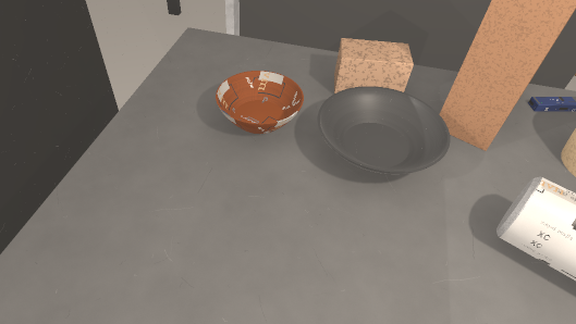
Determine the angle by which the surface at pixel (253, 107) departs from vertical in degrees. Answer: 90 degrees
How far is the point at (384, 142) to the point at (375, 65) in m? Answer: 0.104 m
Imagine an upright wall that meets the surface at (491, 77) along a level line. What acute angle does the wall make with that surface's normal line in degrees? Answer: 90 degrees
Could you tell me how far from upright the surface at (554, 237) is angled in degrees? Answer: 26 degrees
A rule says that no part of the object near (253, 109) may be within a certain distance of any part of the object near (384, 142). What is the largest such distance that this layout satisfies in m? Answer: 0.021 m
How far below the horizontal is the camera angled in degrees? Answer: 46 degrees
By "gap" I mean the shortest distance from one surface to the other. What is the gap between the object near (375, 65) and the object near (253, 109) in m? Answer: 0.060 m
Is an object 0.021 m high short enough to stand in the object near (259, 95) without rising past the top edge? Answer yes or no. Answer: yes
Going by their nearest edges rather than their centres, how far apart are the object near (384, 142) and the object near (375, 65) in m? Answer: 0.024 m
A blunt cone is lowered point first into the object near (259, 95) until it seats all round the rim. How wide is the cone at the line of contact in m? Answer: 0.102 m
